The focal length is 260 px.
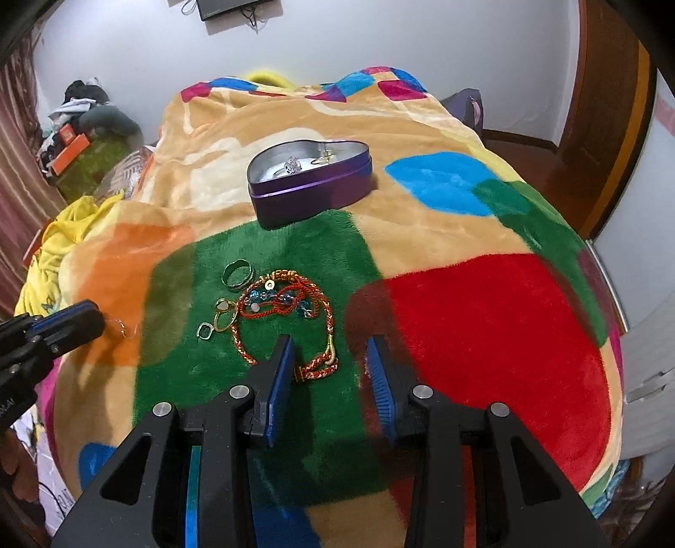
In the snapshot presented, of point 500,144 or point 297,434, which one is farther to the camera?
point 500,144

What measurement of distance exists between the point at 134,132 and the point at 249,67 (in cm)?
91.6

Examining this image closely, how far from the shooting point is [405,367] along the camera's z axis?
90 millimetres

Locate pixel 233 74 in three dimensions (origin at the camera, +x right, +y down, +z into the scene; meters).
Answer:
(-0.526, -1.133, 1.045)

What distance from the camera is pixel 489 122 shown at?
1.253m

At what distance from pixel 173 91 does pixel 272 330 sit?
67.92 inches

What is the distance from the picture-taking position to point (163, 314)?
0.141 meters

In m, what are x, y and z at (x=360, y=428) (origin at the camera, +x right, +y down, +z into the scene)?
(0.013, 0.062, 0.095)

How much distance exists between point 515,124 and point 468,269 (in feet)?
6.419

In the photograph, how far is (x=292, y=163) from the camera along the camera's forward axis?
20.3cm

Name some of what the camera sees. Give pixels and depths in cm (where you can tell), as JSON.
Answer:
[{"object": "silver band", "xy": [238, 274]}, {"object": "braided bracelet", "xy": [287, 310]}, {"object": "heart-shaped tin", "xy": [314, 194], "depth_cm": 16.9}]

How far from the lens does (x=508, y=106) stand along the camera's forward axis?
112.0 centimetres

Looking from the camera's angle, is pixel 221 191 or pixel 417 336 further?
pixel 221 191

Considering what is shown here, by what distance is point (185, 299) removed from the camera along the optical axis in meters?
0.151

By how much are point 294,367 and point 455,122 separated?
1.920ft

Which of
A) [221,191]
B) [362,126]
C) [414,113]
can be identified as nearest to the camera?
[221,191]

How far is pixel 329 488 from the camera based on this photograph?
8.0 centimetres

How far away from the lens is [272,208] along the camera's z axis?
0.557 ft
